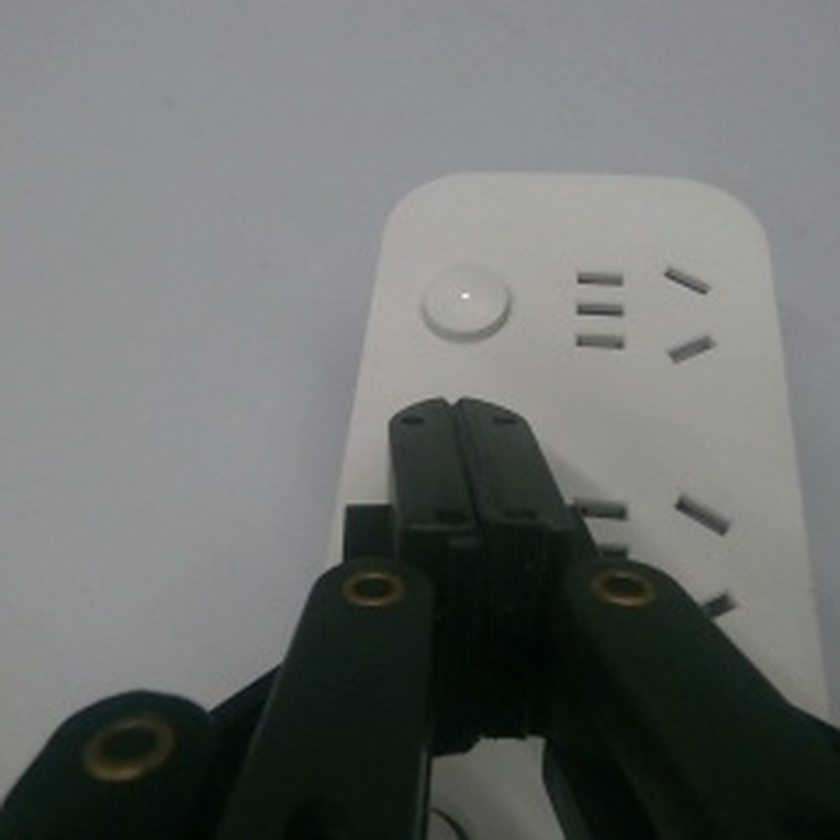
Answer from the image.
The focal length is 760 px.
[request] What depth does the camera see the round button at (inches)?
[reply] About 5.0 inches.
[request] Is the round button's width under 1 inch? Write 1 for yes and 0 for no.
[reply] 1
